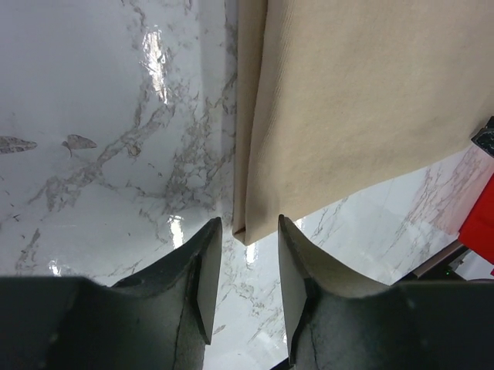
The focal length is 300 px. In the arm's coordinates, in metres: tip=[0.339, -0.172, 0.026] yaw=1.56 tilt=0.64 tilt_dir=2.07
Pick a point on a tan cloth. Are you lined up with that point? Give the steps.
Tan cloth: at (374, 89)
Going straight down, the gripper lands at: (244, 220)
Error right in the image ≈ 0.074 m
Error up in the image ≈ 0.055 m
Image right, in the arm's axes = (cos(yaw), sin(yaw)) = (cos(1.56), sin(1.56)) = (0.011, 1.000)
Image up, in the arm's axes = (-sin(yaw), cos(yaw)) = (-1.000, 0.011)
Move = error right * image right + error up * image up = 0.074 * (0.011, 1.000) + 0.055 * (-1.000, 0.011) = (-0.054, 0.075) m
Target = tip + move = (0.339, -0.172) + (-0.054, 0.075) = (0.285, -0.097) m
Distance to move = sqrt((-0.054)^2 + 0.075^2) = 0.092 m
Lined up (within 0.02 m)? 0.092 >= 0.02, so no
